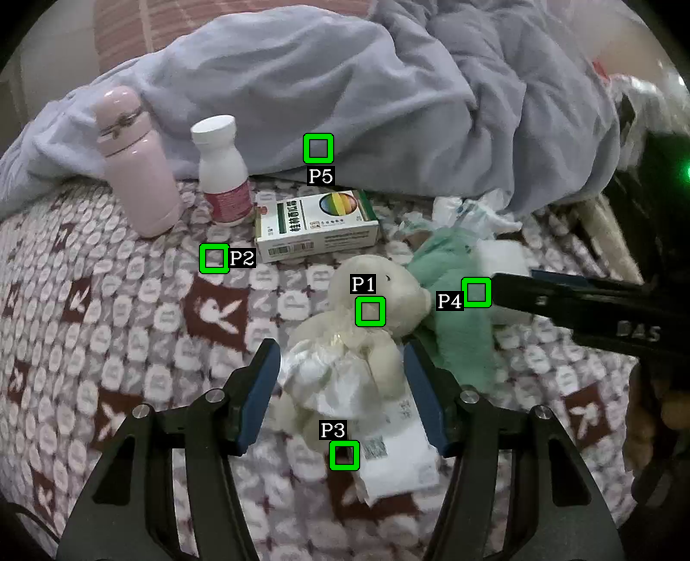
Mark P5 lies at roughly 232mm from the camera.
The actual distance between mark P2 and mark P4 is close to 215mm.
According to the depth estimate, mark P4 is 149mm from the camera.
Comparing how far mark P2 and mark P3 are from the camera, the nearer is mark P3.
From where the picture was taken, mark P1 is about 133mm away.
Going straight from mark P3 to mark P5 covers 251mm.
